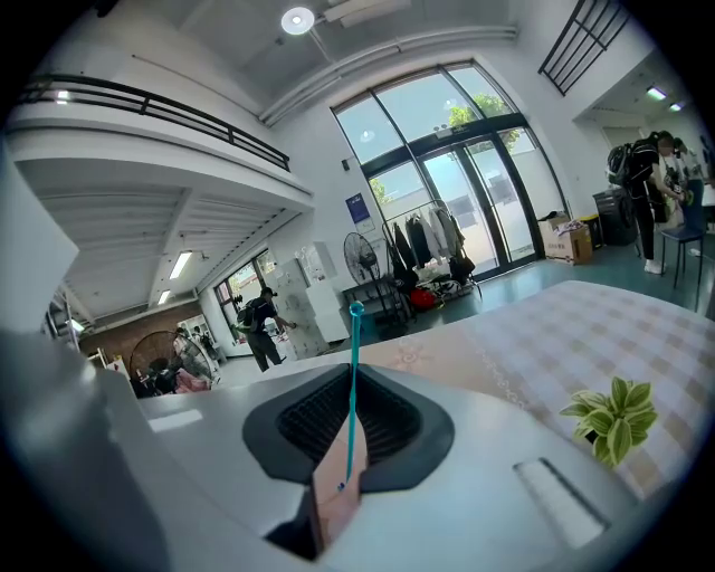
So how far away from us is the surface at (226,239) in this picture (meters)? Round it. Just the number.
2.90
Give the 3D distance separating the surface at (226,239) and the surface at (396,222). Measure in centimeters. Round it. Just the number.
333
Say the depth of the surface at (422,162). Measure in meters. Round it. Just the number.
2.44
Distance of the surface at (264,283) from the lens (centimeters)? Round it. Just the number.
387
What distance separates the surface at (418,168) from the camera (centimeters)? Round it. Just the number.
246
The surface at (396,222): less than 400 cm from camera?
Yes.
